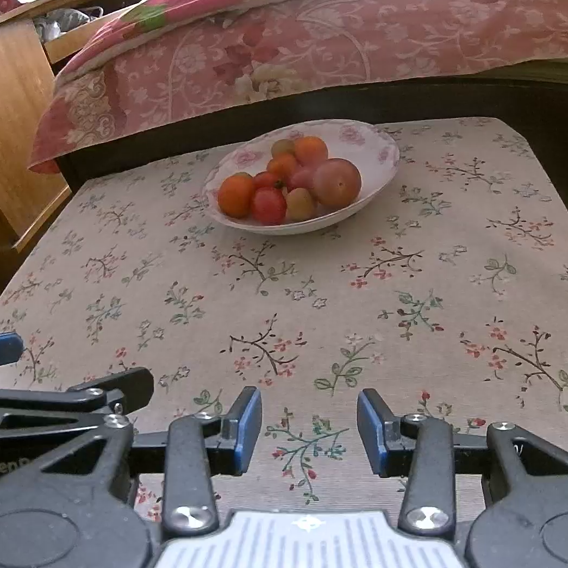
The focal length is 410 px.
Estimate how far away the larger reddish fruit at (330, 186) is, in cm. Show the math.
Real size ≈ 4.0 cm
Edge pixels: (316, 196), (358, 170)
Apparent size = √((358 - 316)² + (196 - 170)²) = 49 px
Distance from the camera = focal length · real size / apparent size = 410 · 4.0 / 49 = 33.5 cm
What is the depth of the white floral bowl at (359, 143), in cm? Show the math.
Real size ≈ 17.6 cm
Edge pixels: (207, 201), (399, 153)
Apparent size = √((399 - 207)² + (201 - 153)²) = 198 px
Distance from the camera = focal length · real size / apparent size = 410 · 17.6 / 198 = 36.4 cm
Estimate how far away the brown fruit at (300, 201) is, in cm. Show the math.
Real size ≈ 2.8 cm
Edge pixels: (300, 187), (300, 221)
Apparent size = 221 - 187 = 34 px
Distance from the camera = focal length · real size / apparent size = 410 · 2.8 / 34 = 33.8 cm
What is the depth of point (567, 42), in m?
0.314
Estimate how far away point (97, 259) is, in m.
0.384
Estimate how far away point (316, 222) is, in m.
0.289
